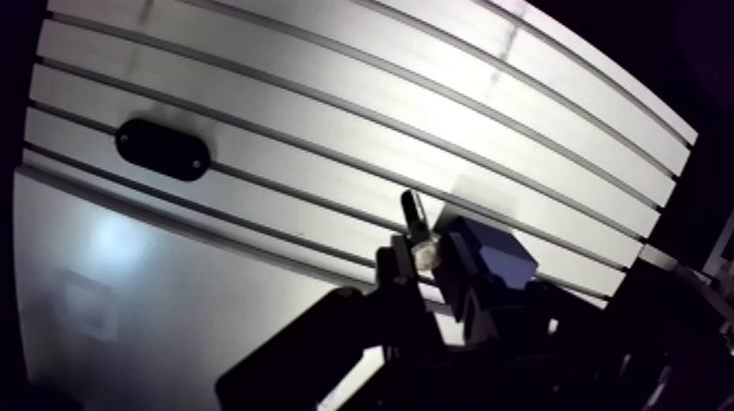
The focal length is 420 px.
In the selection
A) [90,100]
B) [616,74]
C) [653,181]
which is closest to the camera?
[90,100]

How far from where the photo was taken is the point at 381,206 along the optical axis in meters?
0.431

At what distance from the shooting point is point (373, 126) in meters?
0.398

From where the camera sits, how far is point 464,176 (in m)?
0.425

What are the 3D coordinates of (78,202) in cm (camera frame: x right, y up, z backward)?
(-30.1, 0.8, -39.2)

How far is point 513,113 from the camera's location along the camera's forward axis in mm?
402

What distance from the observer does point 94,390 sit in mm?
502

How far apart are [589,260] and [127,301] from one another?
0.586 m

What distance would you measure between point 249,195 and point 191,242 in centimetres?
8.2

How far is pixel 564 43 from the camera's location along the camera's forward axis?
374 mm

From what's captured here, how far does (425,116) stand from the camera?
39.8 cm

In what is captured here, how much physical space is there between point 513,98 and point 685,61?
3.697ft

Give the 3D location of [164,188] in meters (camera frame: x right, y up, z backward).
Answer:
(-0.194, 0.022, -0.406)

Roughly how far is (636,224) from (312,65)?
0.458m

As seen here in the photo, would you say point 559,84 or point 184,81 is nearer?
point 184,81

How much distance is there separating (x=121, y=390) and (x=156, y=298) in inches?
7.85

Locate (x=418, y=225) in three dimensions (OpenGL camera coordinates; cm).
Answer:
(3.0, -0.7, -18.5)

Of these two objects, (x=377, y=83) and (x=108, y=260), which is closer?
(x=377, y=83)

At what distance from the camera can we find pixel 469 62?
1.244 ft

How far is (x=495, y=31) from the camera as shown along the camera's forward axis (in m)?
0.367

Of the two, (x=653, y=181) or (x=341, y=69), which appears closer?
(x=341, y=69)

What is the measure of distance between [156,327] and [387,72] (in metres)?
0.394

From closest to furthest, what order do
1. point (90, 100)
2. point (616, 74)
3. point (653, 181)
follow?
1. point (90, 100)
2. point (616, 74)
3. point (653, 181)
